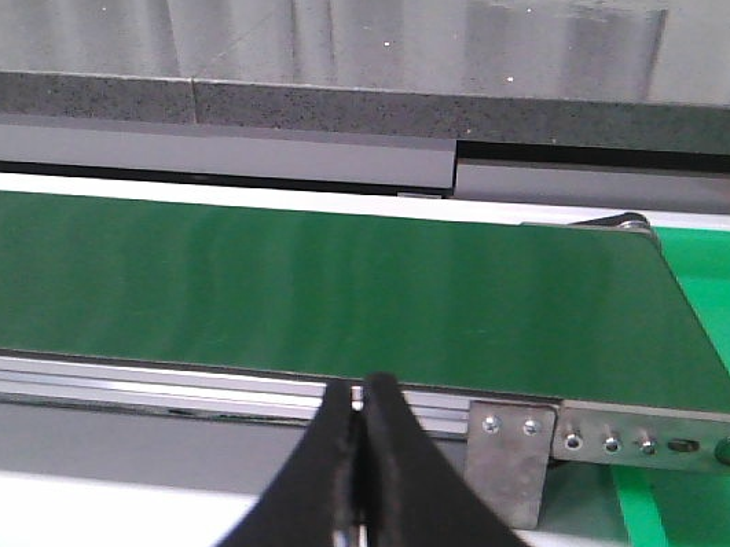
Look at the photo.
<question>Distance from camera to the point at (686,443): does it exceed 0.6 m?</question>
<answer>No</answer>
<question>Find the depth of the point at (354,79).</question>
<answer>It's roughly 0.562 m from the lens.</answer>
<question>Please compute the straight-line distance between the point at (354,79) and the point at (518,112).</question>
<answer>About 0.138 m, straight-line.</answer>
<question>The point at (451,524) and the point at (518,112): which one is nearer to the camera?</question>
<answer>Closer: the point at (451,524)</answer>
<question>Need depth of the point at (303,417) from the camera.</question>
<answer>I'd say 0.288 m.</answer>
